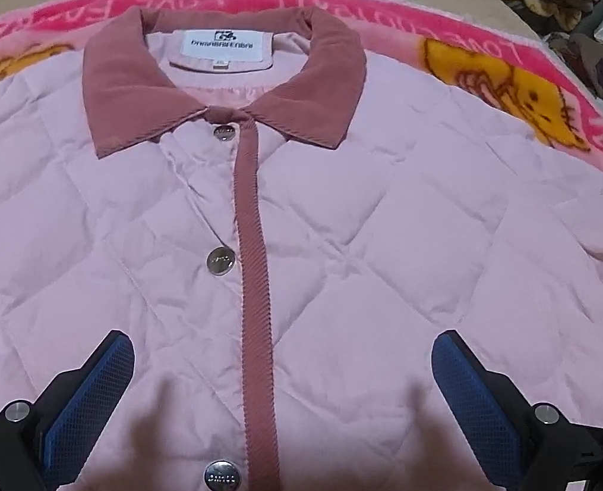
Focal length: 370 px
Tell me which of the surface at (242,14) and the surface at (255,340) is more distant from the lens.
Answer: The surface at (242,14) is further.
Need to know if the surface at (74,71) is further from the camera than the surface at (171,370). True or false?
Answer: true
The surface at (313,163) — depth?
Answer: Roughly 20.8 cm.
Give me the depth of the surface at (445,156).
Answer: Around 22.6 cm.
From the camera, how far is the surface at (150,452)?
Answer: The camera is 12.1 cm from the surface at (150,452).
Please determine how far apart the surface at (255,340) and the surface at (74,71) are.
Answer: About 25.3 cm, straight-line.
